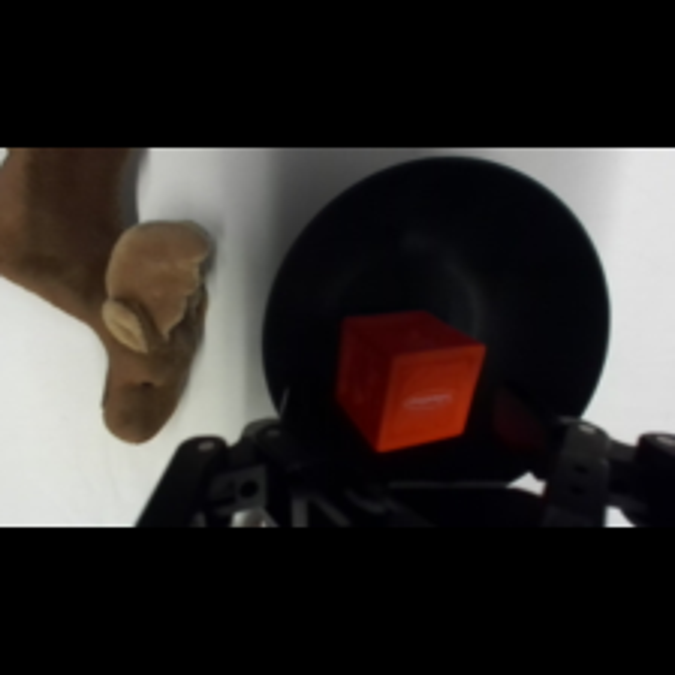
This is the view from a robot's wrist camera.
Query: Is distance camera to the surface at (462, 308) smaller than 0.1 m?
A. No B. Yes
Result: A.
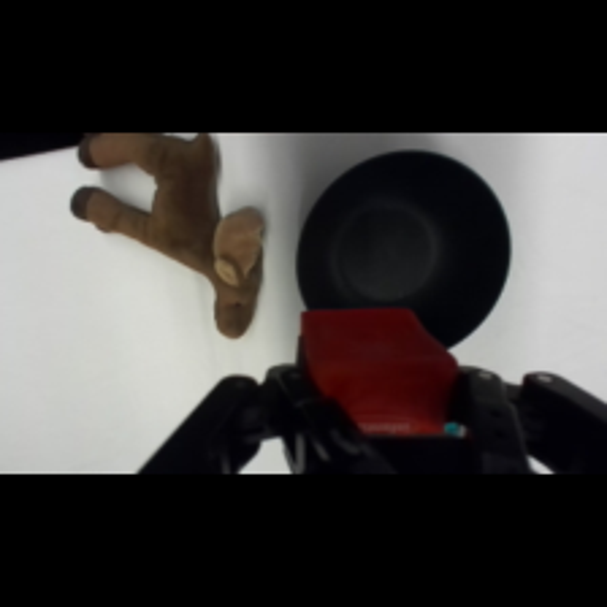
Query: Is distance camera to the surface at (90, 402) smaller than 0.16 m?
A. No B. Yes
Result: A.
